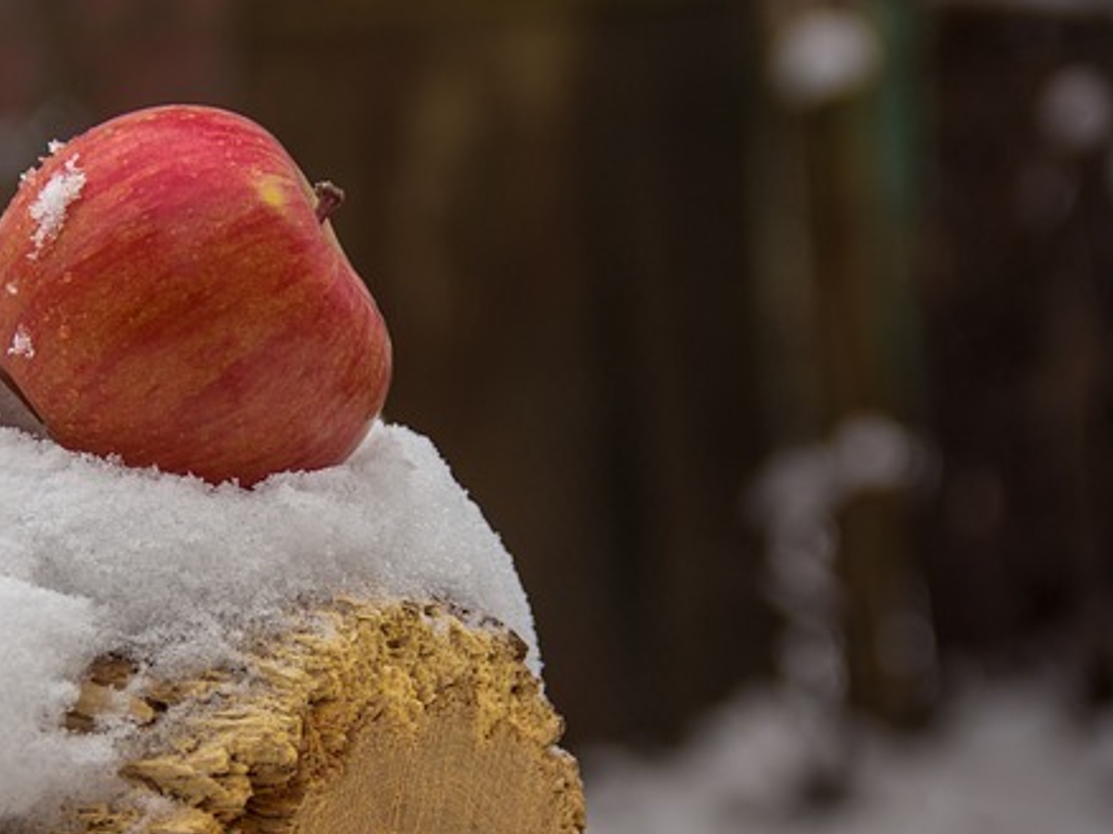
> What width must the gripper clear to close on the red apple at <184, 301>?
About 0.079 meters.
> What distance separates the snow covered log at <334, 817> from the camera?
About 0.530 meters.
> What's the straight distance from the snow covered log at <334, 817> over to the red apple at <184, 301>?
About 0.100 meters.
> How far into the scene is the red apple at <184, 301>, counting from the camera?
About 0.550 meters.
